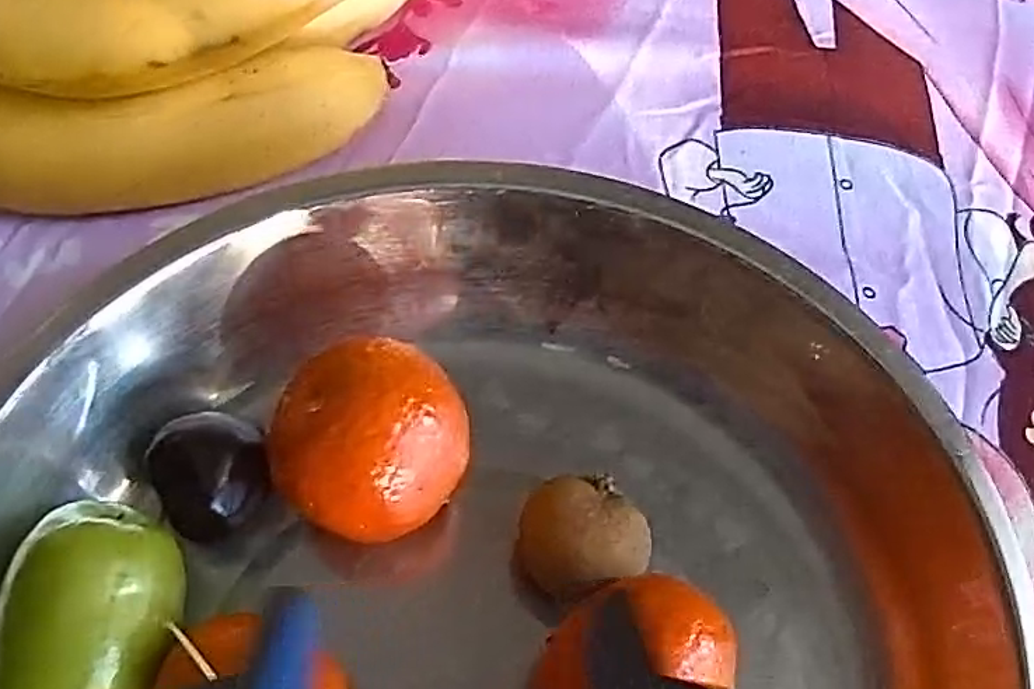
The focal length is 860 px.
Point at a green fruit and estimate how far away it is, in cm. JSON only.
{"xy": [93, 587], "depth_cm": 14.2}
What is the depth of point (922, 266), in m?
0.215
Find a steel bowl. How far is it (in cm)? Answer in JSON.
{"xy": [607, 328], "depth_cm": 19.5}
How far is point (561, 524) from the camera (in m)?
0.162
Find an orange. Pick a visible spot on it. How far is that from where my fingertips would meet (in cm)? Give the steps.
Where the fingertips would meet: pixel (447, 621), depth: about 12.9 cm
Orange: pixel (366, 430), depth: about 15.6 cm
Forward = object depth - fingertip depth = 15.6 - 12.9 = 2.7 cm
Right of the fingertips: about -1.5 cm
Down from the fingertips: about -2.8 cm
Distance = sqrt(forward^2 + right^2 + down^2) = sqrt(2.7^2 + (-1.5)^2 + (-2.8)^2) = 4.2 cm
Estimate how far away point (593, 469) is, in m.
0.188
